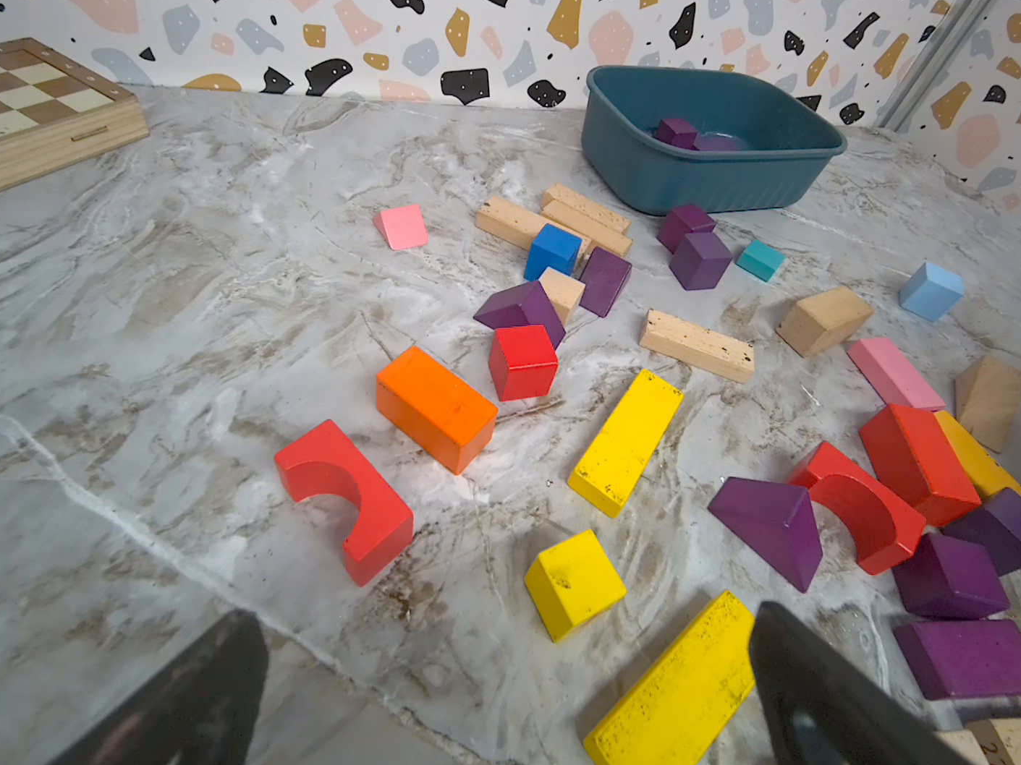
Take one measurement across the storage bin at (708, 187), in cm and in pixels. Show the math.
True size ≈ 25.3 cm
Opposite edges: (581, 139), (846, 146)
Size in pixels = √((846 − 581)² + (146 − 139)²) = 265 px
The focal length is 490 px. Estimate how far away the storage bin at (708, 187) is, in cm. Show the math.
Distance = focal length × true size ÷ size in pixels = 490 × 25.3 ÷ 265 = 46.8 cm
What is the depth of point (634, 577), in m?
0.23
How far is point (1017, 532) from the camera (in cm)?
25.0
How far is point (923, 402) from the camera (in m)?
0.32
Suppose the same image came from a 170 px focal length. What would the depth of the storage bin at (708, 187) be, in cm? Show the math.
Distance = focal length × true size ÷ size in pixels = 170 × 25.3 ÷ 265 = 16.2 cm
